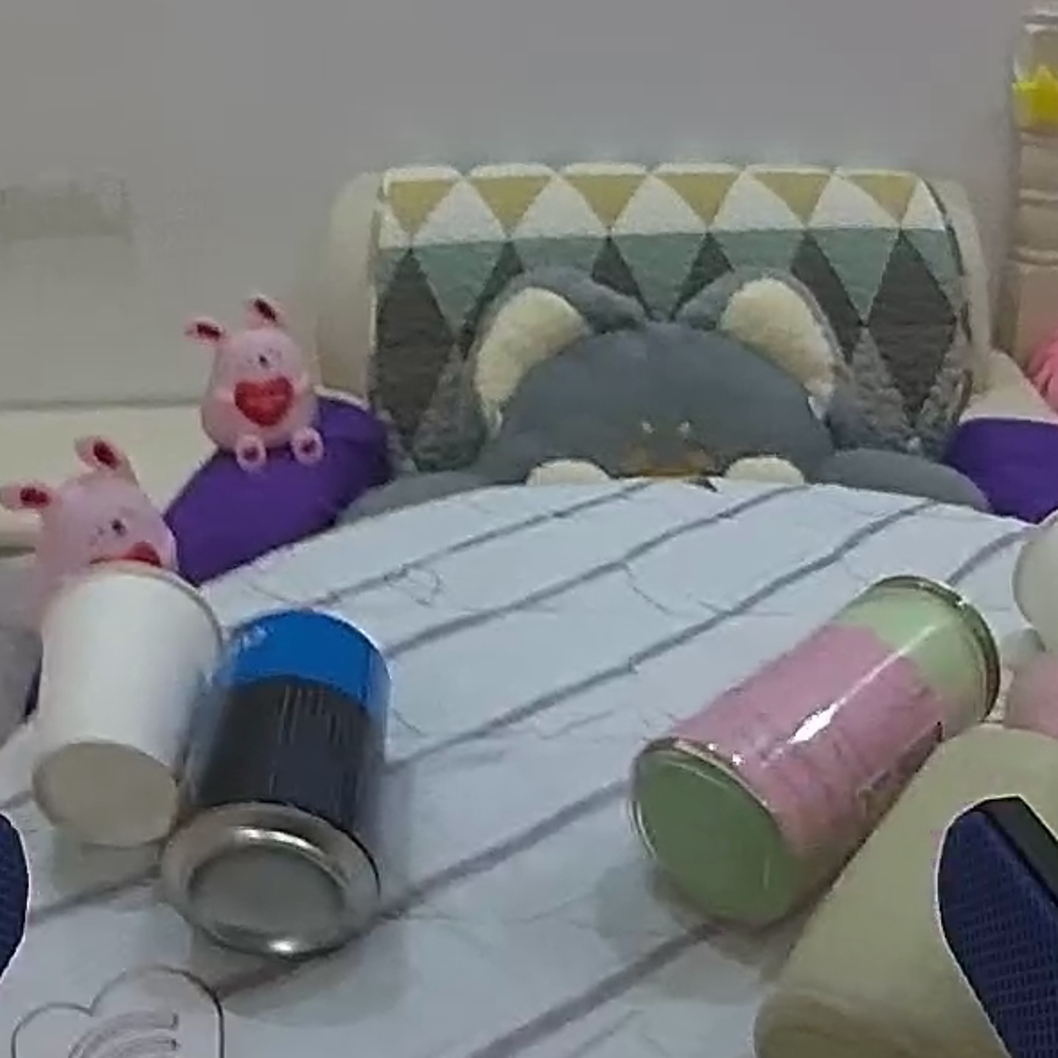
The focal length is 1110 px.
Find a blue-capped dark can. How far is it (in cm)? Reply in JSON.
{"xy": [275, 866], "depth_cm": 29.7}
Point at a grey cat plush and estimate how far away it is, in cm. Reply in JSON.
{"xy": [584, 388], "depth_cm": 106.8}
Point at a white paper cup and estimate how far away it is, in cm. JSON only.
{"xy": [124, 640], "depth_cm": 37.6}
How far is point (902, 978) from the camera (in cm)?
22.0
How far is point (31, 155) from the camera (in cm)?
139.5
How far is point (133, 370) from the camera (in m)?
1.511
